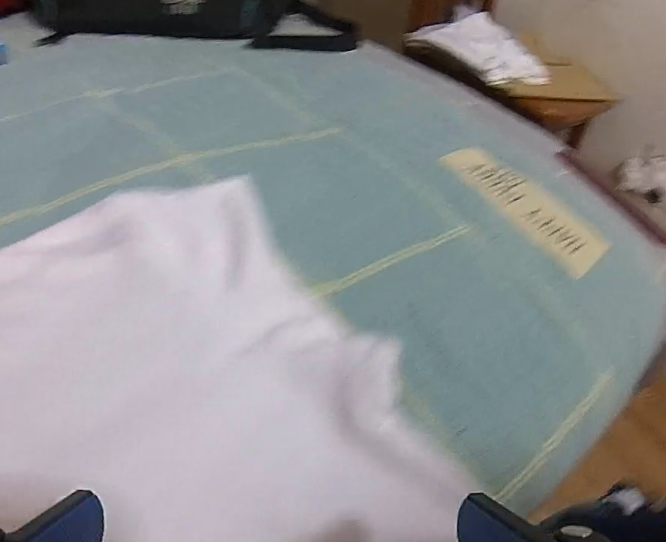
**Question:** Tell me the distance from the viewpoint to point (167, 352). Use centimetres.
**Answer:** ~23 cm

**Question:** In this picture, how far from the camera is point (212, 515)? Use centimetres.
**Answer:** ~18 cm

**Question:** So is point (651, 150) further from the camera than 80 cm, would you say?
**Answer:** yep

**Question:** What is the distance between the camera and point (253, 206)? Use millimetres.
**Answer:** ~296 mm

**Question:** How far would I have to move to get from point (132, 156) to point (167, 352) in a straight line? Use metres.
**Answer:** ~0.21 m

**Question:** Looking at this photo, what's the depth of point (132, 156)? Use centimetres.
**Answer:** ~38 cm

